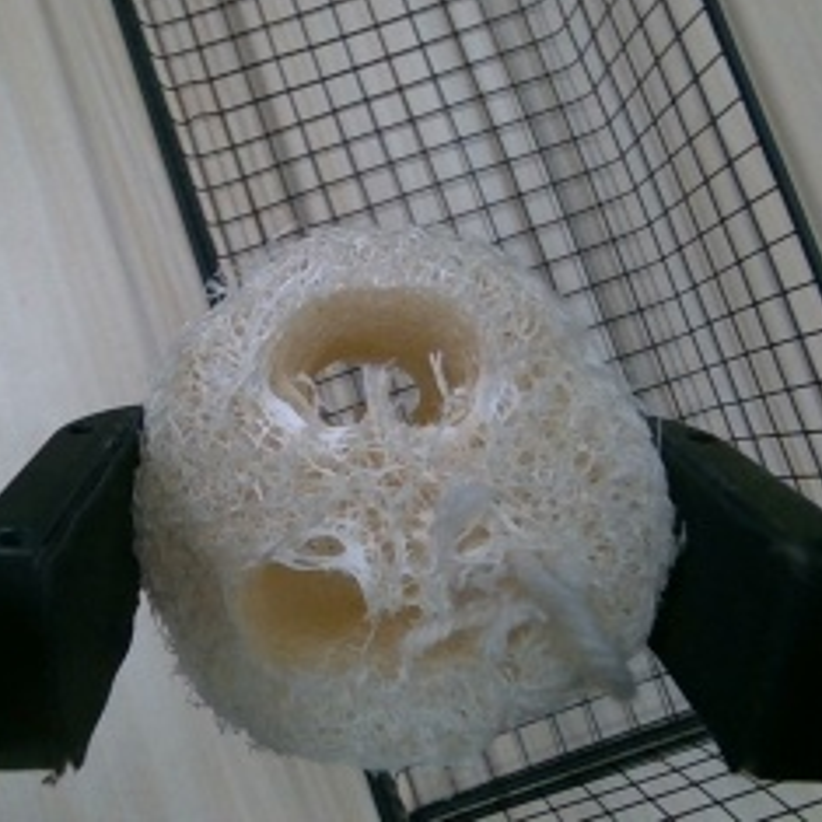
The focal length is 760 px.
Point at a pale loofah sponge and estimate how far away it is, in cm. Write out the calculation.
Pixel: (404, 564)
Endpoints: (150, 588), (628, 399)
Apparent span = sqrt((628 - 150)^2 + (588 - 399)^2) = 514 px
Physical span: about 5.1 cm
Depth = focal length * physical span / apparent span = 760 * 5.1 / 514 = 7.5 cm
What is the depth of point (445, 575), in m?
0.07
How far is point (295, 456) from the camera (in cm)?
7.2
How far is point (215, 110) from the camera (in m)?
0.27
